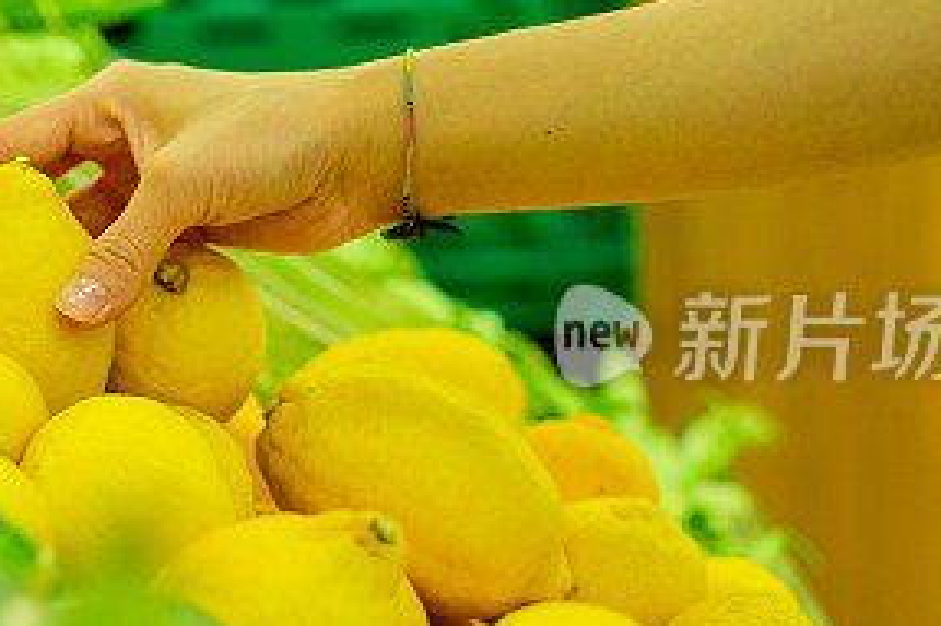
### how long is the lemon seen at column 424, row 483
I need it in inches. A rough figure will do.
Approximately 4 inches.

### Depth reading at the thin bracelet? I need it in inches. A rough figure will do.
Approximately 40 inches.

